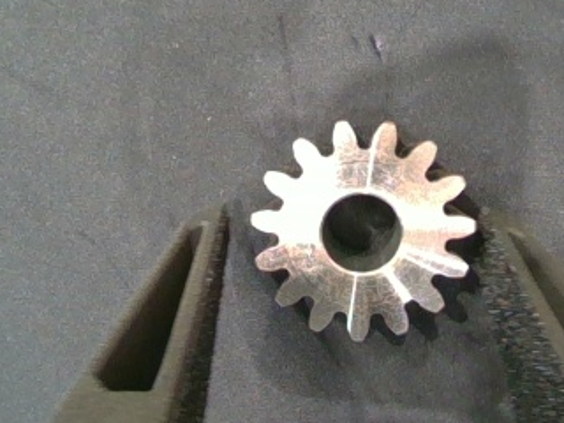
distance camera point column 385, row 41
126 mm.
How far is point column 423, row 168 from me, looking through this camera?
114 mm.
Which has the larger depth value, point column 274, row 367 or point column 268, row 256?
Point column 274, row 367.
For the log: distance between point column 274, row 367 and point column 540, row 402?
69 mm.
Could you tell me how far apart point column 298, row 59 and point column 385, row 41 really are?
19 mm.
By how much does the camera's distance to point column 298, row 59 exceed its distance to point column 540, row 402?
43 mm.
